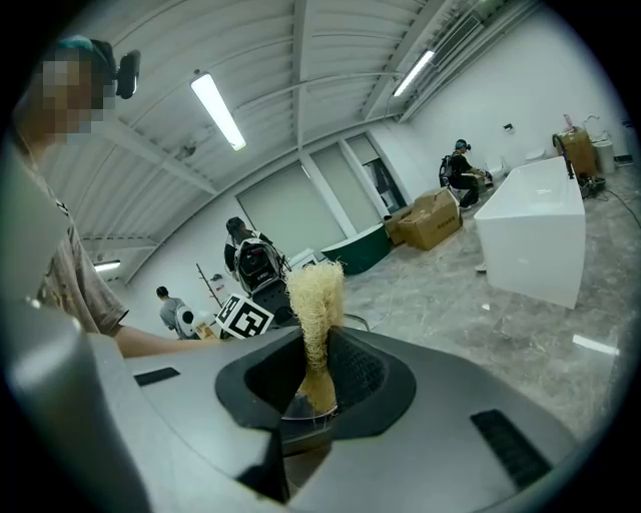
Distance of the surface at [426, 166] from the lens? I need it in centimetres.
about 318.7 cm

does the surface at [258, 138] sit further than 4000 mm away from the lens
nope

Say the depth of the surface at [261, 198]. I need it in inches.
about 118.1 in

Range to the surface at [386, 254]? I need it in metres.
about 2.631 m

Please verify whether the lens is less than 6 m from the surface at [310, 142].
yep

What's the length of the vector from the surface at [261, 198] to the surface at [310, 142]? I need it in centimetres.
about 167.4 cm

